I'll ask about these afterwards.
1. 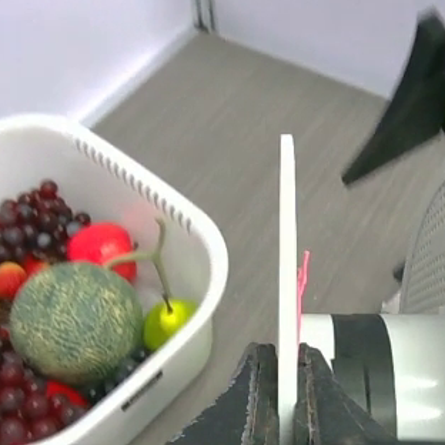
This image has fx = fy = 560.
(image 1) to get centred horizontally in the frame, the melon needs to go right.
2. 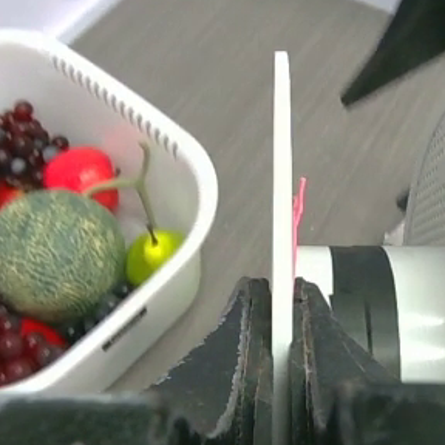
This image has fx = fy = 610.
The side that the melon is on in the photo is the left.
